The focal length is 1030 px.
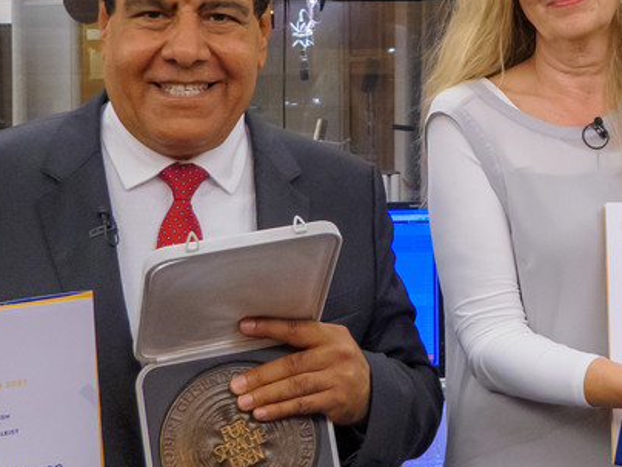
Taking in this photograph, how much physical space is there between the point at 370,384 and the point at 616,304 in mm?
424

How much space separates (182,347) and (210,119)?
1.13 feet

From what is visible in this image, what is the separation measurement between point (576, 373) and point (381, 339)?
0.99 feet

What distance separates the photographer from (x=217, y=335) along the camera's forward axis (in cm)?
130

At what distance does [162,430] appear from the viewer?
1284mm

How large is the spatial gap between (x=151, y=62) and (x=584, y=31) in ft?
2.43

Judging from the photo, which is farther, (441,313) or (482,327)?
(441,313)

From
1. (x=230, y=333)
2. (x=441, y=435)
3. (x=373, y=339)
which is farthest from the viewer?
(x=441, y=435)

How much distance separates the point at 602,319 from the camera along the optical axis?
163 centimetres

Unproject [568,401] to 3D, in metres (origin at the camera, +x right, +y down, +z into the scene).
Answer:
(0.39, 0.25, 1.52)

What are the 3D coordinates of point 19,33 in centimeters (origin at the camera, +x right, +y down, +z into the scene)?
(-112, -78, 411)

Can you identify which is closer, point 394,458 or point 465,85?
point 394,458

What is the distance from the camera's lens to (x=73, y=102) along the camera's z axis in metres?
4.16

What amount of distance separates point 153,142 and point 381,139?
269 cm

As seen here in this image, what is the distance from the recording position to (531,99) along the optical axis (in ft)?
5.76

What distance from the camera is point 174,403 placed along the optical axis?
1288 millimetres

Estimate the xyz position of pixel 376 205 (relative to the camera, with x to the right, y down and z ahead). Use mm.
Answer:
(104, -44, 1619)

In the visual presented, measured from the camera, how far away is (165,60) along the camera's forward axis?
4.74ft

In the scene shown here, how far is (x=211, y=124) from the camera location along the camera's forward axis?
1469 mm

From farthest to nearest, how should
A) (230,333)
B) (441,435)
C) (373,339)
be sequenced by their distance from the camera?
(441,435) → (373,339) → (230,333)

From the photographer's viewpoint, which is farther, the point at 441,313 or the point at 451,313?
the point at 441,313

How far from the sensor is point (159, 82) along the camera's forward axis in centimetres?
146

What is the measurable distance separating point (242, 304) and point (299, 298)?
0.24 ft
